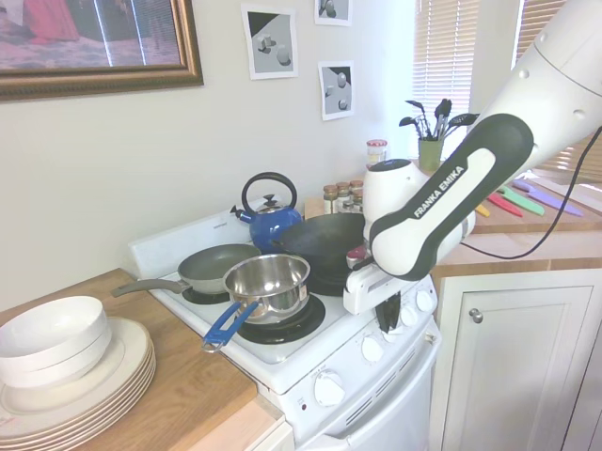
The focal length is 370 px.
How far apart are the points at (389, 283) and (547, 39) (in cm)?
43.1
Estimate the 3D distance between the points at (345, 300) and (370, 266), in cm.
7.4
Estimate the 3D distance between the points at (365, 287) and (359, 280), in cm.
2.0
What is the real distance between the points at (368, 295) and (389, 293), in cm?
5.9
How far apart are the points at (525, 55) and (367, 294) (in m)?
0.41
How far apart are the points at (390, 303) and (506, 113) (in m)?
0.42
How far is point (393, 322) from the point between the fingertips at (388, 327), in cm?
2.1
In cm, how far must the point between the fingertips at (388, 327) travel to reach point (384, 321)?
2.6
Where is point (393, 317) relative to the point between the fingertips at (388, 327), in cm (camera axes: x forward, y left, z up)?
-2.2, -0.6, 2.6
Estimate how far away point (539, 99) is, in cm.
36.1
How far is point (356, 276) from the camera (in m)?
0.63
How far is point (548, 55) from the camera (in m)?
0.35
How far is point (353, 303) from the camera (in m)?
0.64
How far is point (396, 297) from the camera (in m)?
0.71
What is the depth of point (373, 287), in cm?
65.0
